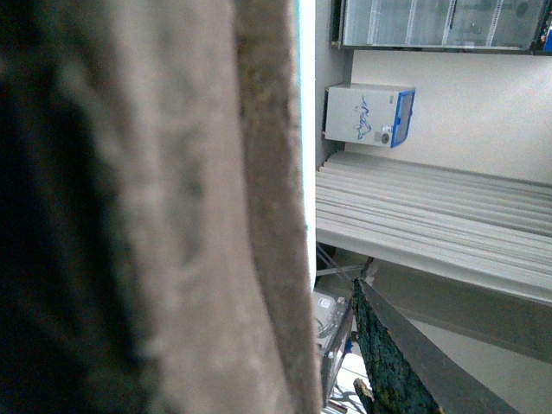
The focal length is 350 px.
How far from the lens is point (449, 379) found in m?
0.063

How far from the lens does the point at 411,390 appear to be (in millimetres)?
66

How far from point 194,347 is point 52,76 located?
1.96 inches

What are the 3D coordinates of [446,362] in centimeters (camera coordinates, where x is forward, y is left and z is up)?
(6.7, -3.4, -3.1)

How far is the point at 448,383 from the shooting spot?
0.205 feet

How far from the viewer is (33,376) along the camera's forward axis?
5.4 cm

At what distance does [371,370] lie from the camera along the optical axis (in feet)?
0.268

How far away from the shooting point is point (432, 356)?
69 mm

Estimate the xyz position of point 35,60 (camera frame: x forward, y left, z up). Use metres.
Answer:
(0.050, 0.035, 0.021)

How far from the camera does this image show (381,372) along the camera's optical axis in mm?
77

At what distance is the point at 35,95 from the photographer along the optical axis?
5.1 cm

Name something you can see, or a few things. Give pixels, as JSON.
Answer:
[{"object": "blurred brown-grey mass", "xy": [173, 207]}]
